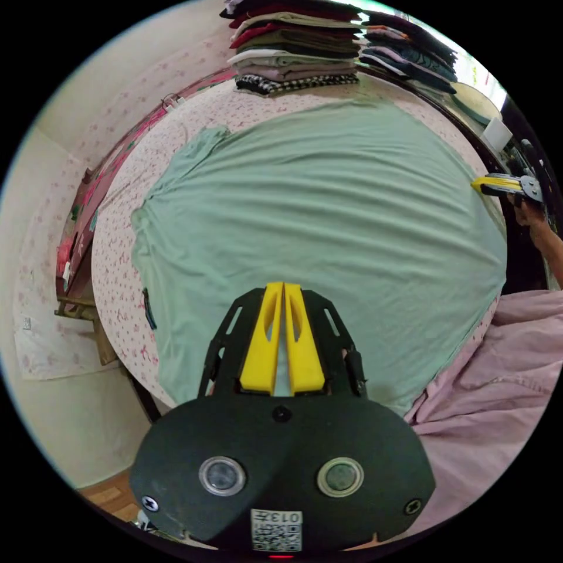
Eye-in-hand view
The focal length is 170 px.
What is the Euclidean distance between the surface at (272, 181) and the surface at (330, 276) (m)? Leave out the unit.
0.13
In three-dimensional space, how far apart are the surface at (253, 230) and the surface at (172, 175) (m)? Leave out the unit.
0.22
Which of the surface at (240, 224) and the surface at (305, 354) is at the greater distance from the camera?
surface at (240, 224)
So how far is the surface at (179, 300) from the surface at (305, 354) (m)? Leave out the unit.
0.17
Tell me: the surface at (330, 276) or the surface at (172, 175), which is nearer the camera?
surface at (330, 276)
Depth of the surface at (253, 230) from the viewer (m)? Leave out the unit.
0.17
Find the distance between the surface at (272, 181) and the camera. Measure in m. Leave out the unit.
0.18
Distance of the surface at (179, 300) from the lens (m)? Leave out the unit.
0.18
